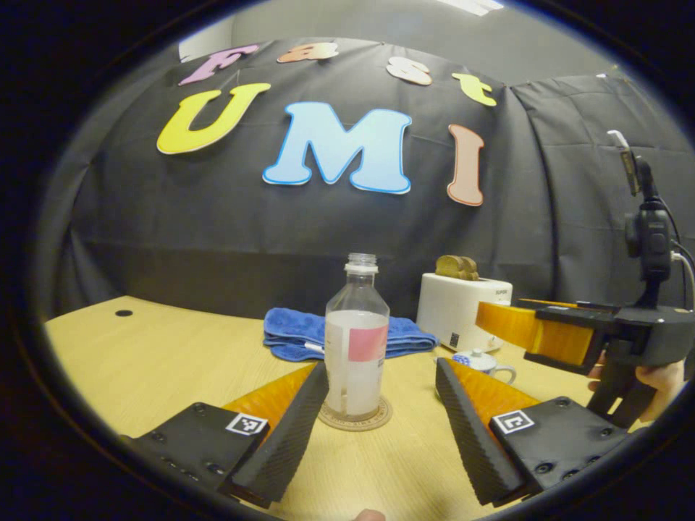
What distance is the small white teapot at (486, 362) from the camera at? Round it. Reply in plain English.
The z-distance from the camera to the small white teapot at (486, 362) is 9 inches.
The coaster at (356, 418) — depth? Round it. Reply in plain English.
Measured from the camera, the coaster at (356, 418) is 8 inches away.
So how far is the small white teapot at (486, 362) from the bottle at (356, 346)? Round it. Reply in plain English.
The distance from the small white teapot at (486, 362) to the bottle at (356, 346) is 7 inches.
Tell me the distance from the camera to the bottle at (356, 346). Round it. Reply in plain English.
Looking through the camera, the bottle at (356, 346) is about 7 inches away.
